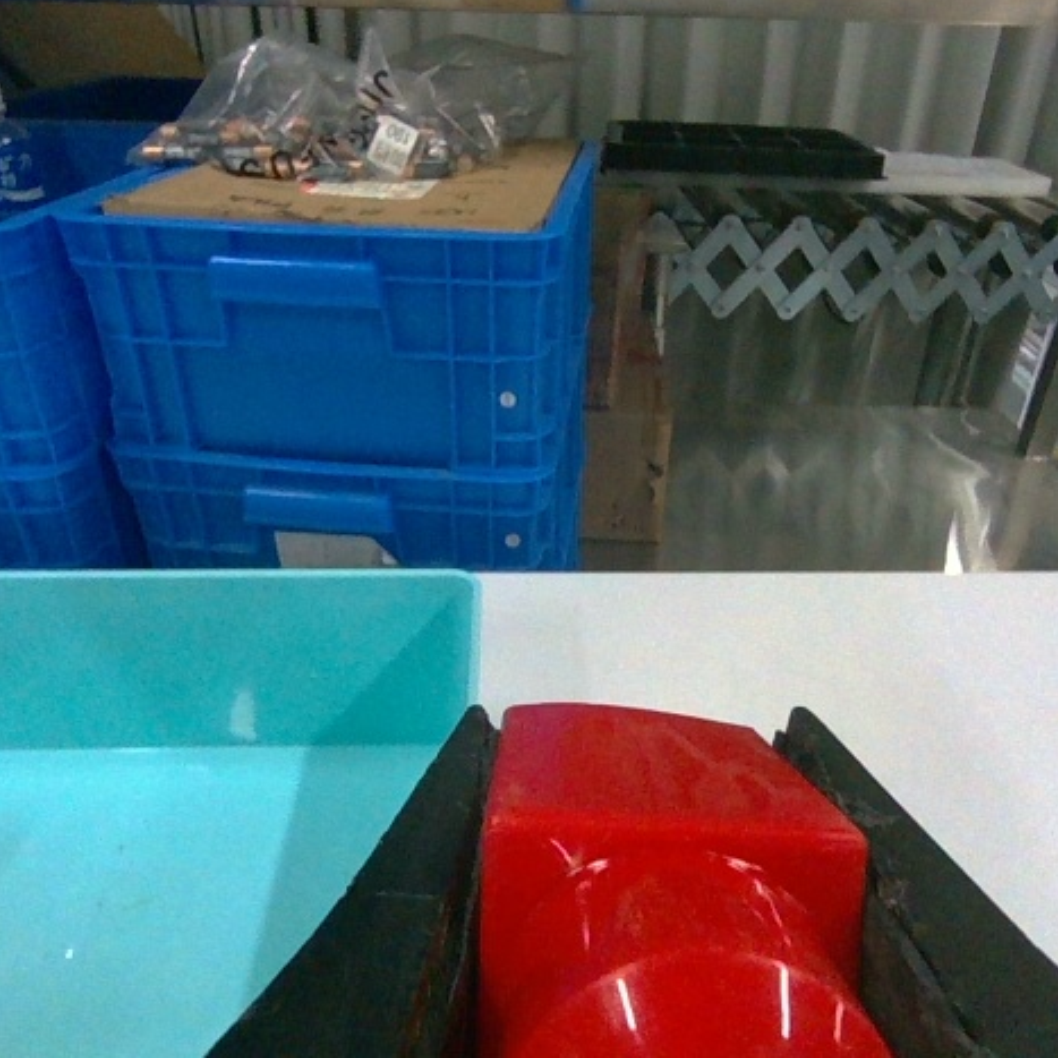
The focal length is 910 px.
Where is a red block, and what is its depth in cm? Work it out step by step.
Location: (673, 866)
Edges: (481, 880), (864, 880)
Apparent size = 864 - 481 = 383 px
Physical size: about 3.1 cm
Distance = focal length * physical size / apparent size = 910 * 3.1 / 383 = 7.4 cm
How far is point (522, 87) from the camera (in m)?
0.828
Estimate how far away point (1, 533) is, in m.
0.625
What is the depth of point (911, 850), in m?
0.076
